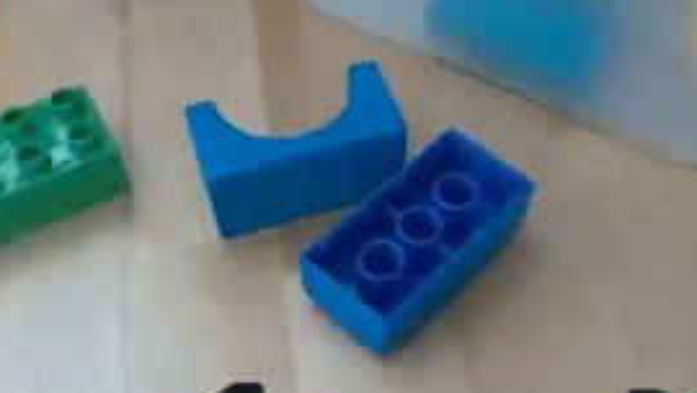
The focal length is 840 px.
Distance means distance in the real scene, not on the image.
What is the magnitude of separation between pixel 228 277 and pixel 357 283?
1.75 inches

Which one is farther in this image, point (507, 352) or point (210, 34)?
point (210, 34)

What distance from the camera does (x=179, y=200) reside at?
265 millimetres

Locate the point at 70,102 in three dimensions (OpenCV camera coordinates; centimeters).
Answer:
(-8.5, -2.8, 26.0)

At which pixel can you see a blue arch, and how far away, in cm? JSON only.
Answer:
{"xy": [287, 159], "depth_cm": 23.8}

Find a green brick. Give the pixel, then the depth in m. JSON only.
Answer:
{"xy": [6, 171], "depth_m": 0.250}

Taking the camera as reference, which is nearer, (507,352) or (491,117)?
(507,352)

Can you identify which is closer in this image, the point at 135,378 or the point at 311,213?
the point at 135,378

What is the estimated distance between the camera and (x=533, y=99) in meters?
0.285

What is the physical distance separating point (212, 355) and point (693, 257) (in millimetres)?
145

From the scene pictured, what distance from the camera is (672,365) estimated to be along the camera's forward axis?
0.229 m

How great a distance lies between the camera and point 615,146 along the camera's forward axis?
0.276 metres

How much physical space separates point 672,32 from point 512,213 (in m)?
0.066

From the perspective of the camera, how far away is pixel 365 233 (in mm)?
235

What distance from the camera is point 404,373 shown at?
0.747 ft

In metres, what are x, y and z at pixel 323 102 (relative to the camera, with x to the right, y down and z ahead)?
(-0.008, -0.031, 0.290)

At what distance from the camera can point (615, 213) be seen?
261 millimetres

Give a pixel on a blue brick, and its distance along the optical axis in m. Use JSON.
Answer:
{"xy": [414, 233], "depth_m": 0.237}

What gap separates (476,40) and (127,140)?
12.0cm

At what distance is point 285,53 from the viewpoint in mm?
304
